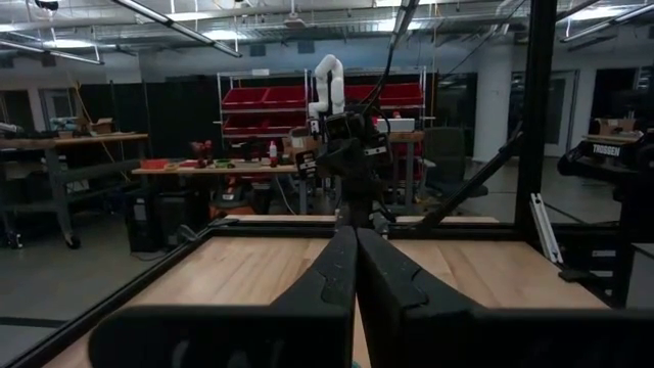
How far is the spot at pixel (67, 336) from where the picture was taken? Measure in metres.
That's 0.410 metres.
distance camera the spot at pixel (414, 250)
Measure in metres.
Roughly 0.696 metres.
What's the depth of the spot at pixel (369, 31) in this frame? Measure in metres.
Around 4.433 metres.
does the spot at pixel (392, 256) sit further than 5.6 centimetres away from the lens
yep
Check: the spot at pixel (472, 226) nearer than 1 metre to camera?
yep
